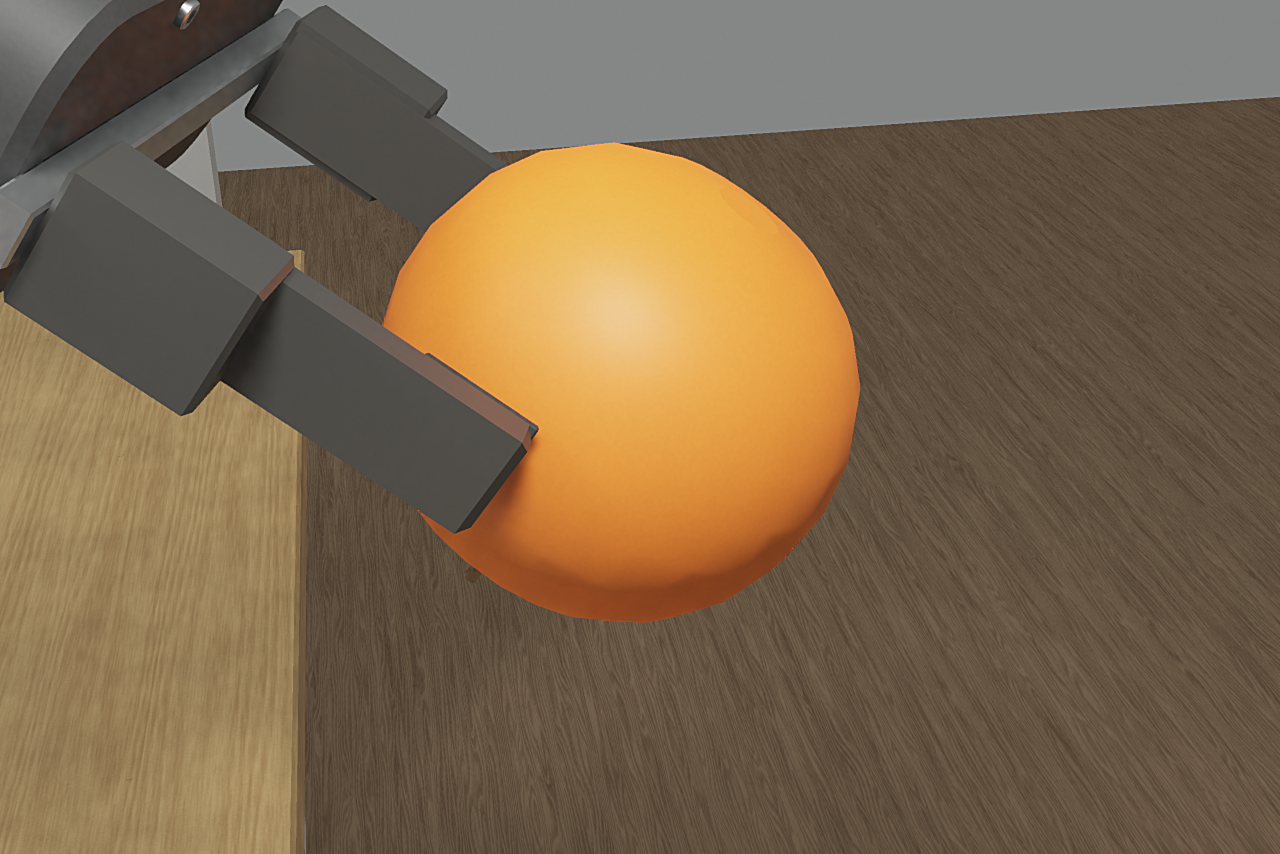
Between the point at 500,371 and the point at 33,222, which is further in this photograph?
the point at 500,371

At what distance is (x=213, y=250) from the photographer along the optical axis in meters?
0.231

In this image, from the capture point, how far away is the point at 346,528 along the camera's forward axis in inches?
105.84

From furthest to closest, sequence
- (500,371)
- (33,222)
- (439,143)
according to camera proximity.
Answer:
(439,143) → (500,371) → (33,222)

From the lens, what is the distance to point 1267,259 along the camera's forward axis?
3629 millimetres

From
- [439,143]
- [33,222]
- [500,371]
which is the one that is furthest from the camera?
[439,143]

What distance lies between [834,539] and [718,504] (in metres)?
2.388

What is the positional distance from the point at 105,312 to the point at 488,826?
74.00 inches

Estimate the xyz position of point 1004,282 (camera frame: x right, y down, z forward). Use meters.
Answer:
(0.748, -0.297, 3.544)

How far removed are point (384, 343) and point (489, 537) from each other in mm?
40

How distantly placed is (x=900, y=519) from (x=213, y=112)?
2.435 metres

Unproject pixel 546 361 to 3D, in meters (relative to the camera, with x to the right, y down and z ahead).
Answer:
(-0.014, -0.010, 0.254)

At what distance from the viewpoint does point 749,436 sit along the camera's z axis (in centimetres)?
25.9

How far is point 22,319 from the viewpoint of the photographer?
1069mm

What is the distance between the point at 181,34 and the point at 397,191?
0.068 m

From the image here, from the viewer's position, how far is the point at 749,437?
0.851ft

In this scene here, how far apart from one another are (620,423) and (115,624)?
21.95 inches

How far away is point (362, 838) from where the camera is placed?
6.659ft

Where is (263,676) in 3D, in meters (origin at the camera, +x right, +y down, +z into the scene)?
(-0.156, 0.104, 0.718)

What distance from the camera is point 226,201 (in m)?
4.103

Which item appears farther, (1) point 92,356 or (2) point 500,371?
(2) point 500,371

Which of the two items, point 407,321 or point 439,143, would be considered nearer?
point 407,321

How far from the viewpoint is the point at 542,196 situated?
267 millimetres
